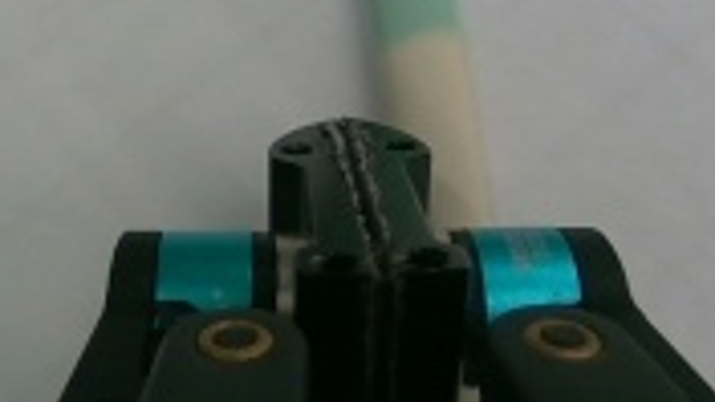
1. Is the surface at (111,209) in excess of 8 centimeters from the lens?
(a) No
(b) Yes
(b)
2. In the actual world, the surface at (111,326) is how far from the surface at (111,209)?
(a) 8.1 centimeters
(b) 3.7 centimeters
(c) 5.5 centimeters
(b)
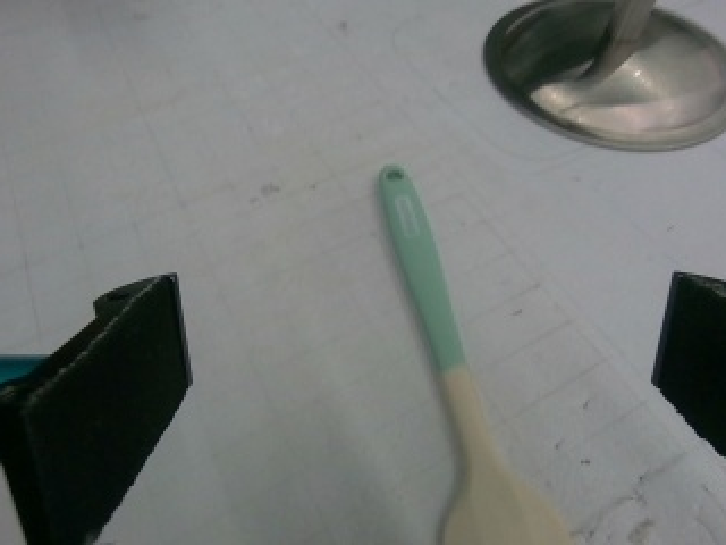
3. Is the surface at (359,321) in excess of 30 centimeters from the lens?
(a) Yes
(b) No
(b)
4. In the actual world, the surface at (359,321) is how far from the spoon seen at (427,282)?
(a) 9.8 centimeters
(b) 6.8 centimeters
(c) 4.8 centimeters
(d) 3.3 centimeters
(d)
